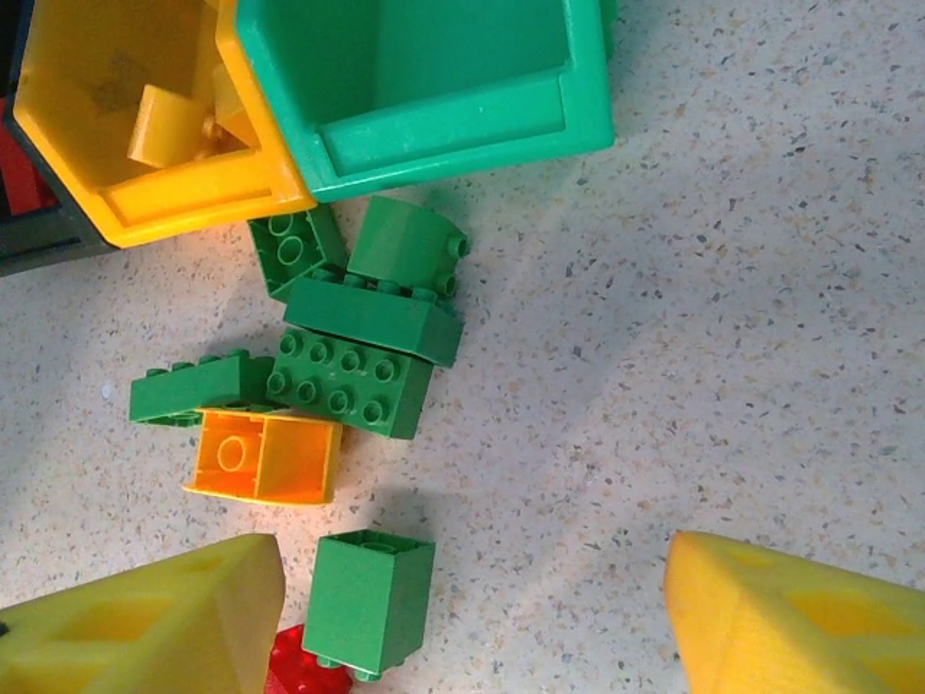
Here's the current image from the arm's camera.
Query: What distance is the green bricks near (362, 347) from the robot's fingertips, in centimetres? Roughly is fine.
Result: 14 centimetres.
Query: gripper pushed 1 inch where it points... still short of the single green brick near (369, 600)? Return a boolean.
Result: True
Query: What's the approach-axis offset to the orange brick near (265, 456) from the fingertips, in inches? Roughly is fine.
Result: 4 inches from the fingertips.
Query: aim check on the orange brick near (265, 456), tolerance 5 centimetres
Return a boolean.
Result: False
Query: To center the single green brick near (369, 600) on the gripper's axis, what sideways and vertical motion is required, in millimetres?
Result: Move 33 millimetres to the left and 85 millimetres down.
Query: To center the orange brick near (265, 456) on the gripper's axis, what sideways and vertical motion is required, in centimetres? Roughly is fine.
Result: Aligning the claw with the orange brick near (265, 456) in the end effector's frame takes 7 centimetres to the left and 5 centimetres down.
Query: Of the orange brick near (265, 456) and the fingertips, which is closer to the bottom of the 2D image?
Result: The fingertips are nearer the bottom of the 2D image than the orange brick near (265, 456).
